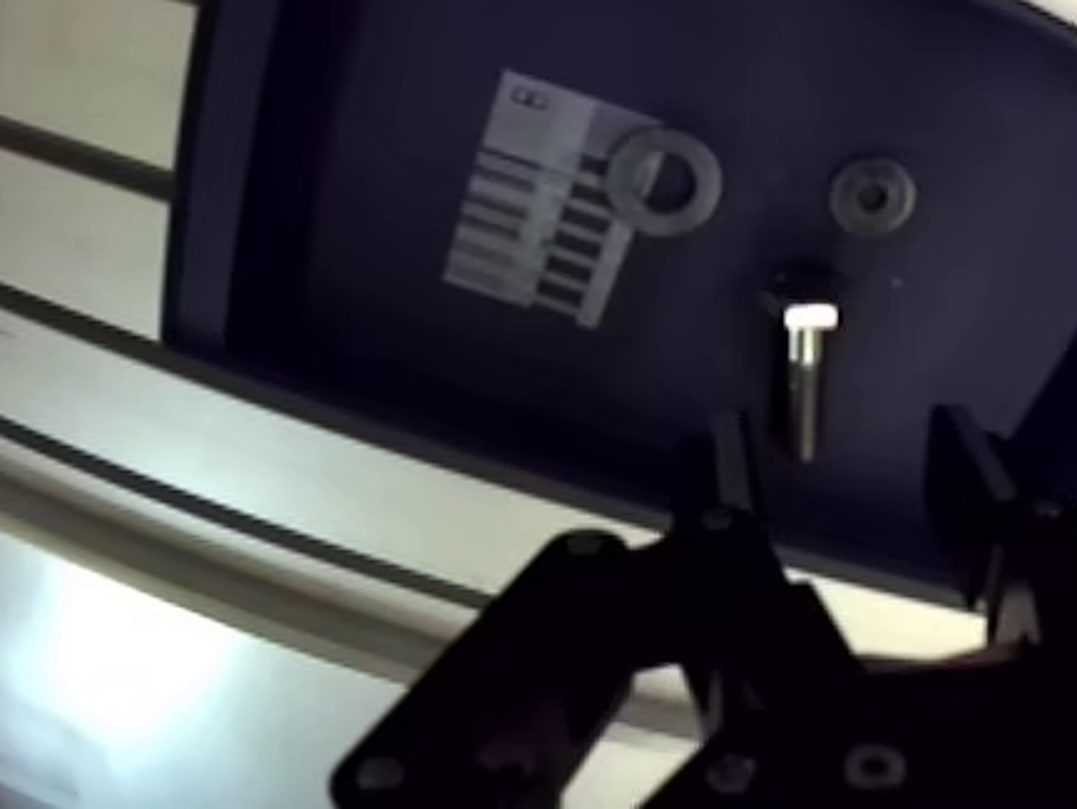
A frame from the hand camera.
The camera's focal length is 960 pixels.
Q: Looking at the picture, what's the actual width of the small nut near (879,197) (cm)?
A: 1.8 cm
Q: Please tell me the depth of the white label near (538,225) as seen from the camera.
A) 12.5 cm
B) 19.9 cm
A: B
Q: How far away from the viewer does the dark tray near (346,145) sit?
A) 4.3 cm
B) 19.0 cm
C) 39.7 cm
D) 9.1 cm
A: B
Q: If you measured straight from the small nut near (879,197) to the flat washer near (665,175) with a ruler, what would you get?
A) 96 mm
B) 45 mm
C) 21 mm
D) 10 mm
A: B
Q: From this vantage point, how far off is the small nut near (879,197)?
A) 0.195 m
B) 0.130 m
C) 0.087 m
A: A
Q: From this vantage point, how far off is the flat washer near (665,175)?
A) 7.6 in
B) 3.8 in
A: A
